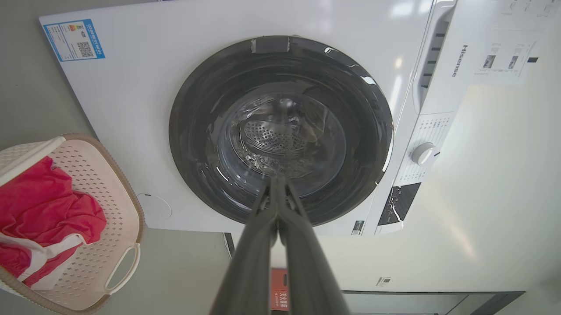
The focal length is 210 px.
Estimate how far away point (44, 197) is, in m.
0.386
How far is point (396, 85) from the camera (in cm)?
40.8
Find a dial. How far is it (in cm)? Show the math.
Position in the image: (424, 153)
Edge pixels: (416, 163), (433, 143)
Span in the image = sqrt((433 - 416)^2 + (163 - 143)^2) = 26 px
Real span ≈ 5.6 cm
Distance = focal length * real span / span in the image = 210 * 5.6 / 26 = 45.2 cm
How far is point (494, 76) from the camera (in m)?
0.385
